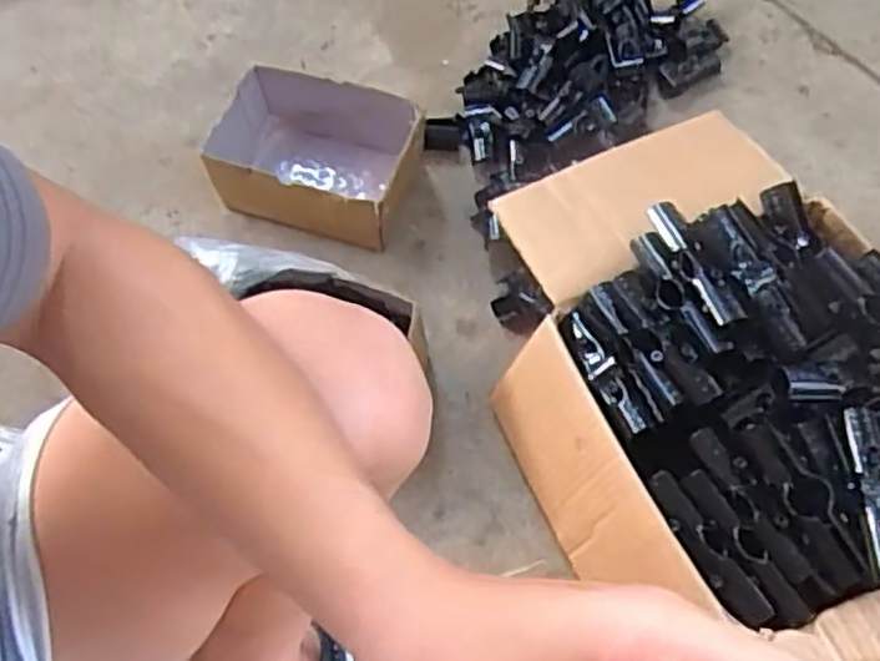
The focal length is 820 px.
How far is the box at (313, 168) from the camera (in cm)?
90.5
